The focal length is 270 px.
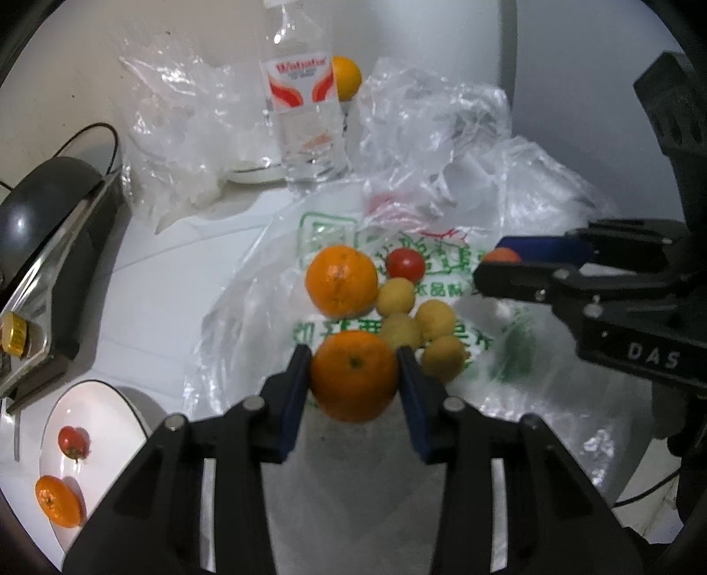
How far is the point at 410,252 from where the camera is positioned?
7.20 inches

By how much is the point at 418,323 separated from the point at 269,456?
11.3 centimetres

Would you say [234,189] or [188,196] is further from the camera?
[234,189]

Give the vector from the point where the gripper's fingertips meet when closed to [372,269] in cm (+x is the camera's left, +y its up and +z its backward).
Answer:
(-1.3, 4.5, -3.2)

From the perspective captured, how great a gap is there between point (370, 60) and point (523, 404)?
635 millimetres

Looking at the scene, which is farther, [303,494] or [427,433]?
[303,494]

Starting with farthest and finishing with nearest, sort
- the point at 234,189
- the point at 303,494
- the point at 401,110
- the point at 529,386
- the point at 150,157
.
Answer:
1. the point at 234,189
2. the point at 150,157
3. the point at 401,110
4. the point at 529,386
5. the point at 303,494

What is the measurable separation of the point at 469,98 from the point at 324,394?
227 mm

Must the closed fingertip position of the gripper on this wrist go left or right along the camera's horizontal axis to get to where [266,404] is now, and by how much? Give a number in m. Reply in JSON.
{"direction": "left", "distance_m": 0.026}

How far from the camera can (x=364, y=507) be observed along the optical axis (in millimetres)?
100

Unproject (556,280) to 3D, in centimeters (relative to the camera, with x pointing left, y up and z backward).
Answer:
(-8.1, 0.2, -8.4)

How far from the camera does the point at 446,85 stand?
0.16 meters

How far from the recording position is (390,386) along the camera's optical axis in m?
0.10

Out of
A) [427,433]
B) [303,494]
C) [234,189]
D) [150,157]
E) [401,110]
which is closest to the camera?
[427,433]

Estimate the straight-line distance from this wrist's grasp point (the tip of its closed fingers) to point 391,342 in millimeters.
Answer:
26

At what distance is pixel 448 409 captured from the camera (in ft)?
0.24

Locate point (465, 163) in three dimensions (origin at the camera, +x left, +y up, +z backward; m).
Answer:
(-0.084, 0.090, -0.173)

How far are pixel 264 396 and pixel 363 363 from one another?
0.04 metres

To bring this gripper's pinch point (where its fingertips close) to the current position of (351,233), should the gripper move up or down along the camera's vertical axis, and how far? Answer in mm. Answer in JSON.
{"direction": "up", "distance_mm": 72}

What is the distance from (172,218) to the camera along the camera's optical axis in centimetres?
29.6

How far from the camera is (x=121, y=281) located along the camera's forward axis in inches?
9.07

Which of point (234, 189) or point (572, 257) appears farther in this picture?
point (234, 189)

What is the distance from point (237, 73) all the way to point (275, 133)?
90 mm

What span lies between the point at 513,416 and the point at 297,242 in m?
0.18

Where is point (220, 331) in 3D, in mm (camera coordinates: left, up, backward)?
(59, -21, -110)

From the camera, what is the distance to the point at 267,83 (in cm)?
16.5

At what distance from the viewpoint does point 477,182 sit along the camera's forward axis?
0.18 meters
